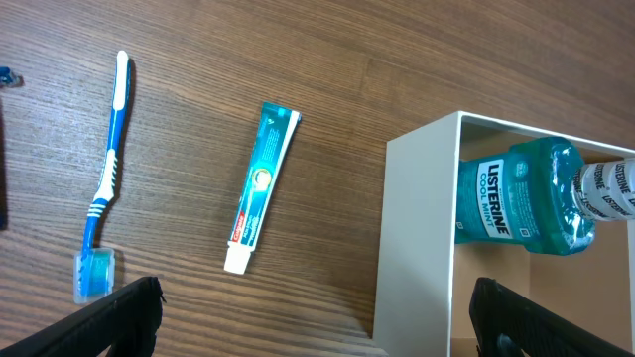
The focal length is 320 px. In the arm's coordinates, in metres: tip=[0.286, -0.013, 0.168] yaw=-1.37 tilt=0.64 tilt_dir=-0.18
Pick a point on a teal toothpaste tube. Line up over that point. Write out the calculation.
Teal toothpaste tube: pixel (279, 118)
Where the gripper would land: (257, 247)
Offset right in the picture ≈ 0.013 m
Offset up in the picture ≈ 0.110 m
Picture right, in the arm's axes = (cos(yaw), sin(yaw)) = (cos(-1.37), sin(-1.37)) = (0.199, -0.980)
Picture up, in the arm's axes = (-sin(yaw), cos(yaw)) = (0.980, 0.199)
Move = offset right * picture right + offset up * picture up = 0.013 * (0.199, -0.980) + 0.110 * (0.980, 0.199) = (0.110, 0.009) m
New position = tip + move = (0.286, -0.013) + (0.110, 0.009) = (0.396, -0.004) m
Distance to move = sqrt(0.110^2 + 0.009^2) = 0.110 m
Lined up before moving (within 0.02 m)? 0.110 >= 0.02, so no
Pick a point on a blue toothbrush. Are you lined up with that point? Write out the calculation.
Blue toothbrush: pixel (95, 258)
Where the gripper would land: (257, 247)
Offset right in the picture ≈ -0.114 m
Offset up in the picture ≈ -0.006 m
Picture right, in the arm's axes = (cos(yaw), sin(yaw)) = (cos(-1.37), sin(-1.37)) = (0.199, -0.980)
Picture up, in the arm's axes = (-sin(yaw), cos(yaw)) = (0.980, 0.199)
Move = offset right * picture right + offset up * picture up = -0.114 * (0.199, -0.980) + (-0.006) * (0.980, 0.199) = (-0.029, 0.111) m
New position = tip + move = (0.286, -0.013) + (-0.029, 0.111) = (0.257, 0.098) m
Distance to move = sqrt((-0.029)^2 + 0.111^2) = 0.115 m
Lined up (within 0.02 m)? 0.115 >= 0.02, so no
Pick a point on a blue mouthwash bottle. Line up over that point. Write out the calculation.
Blue mouthwash bottle: pixel (517, 203)
Where the gripper would land: (257, 247)
Offset right in the picture ≈ 0.157 m
Offset up in the picture ≈ 0.034 m
Picture right, in the arm's axes = (cos(yaw), sin(yaw)) = (cos(-1.37), sin(-1.37)) = (0.199, -0.980)
Picture up, in the arm's axes = (-sin(yaw), cos(yaw)) = (0.980, 0.199)
Move = offset right * picture right + offset up * picture up = 0.157 * (0.199, -0.980) + 0.034 * (0.980, 0.199) = (0.065, -0.147) m
New position = tip + move = (0.286, -0.013) + (0.065, -0.147) = (0.351, -0.160) m
Distance to move = sqrt(0.065^2 + (-0.147)^2) = 0.161 m
Lined up before moving (within 0.02 m)? 0.161 >= 0.02, so no
